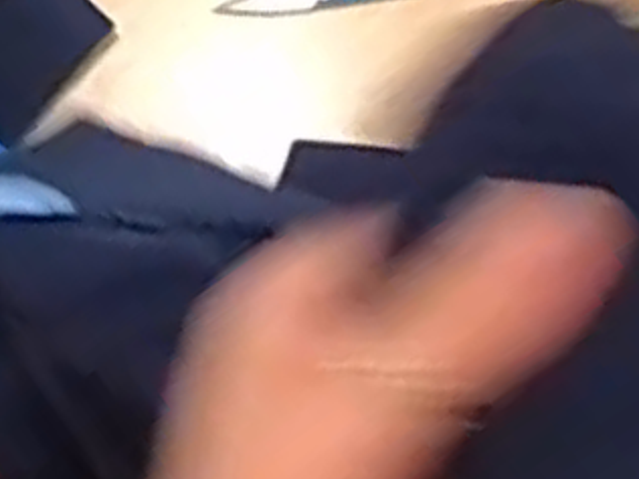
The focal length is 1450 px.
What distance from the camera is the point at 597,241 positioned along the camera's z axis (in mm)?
229

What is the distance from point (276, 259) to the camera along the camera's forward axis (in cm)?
25.4

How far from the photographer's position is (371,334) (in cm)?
23.7

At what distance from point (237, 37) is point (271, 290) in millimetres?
389

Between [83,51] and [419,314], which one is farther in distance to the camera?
[83,51]

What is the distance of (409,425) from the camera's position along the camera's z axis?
9.06 inches

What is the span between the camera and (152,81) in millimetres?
608

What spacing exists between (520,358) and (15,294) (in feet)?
0.638

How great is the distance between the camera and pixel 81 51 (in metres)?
0.620

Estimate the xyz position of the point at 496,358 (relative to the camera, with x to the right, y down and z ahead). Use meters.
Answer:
(0.028, 0.019, 0.230)

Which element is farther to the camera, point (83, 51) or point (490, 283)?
point (83, 51)

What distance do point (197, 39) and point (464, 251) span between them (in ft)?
1.331

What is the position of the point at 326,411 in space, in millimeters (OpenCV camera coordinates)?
(1, 28, 236)

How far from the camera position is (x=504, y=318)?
231 millimetres

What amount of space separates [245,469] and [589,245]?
0.068m

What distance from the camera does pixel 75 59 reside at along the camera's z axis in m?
0.622

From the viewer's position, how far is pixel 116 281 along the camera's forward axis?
39.1 centimetres

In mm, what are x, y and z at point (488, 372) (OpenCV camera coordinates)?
(26, 21, 230)

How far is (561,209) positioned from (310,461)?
0.187 feet
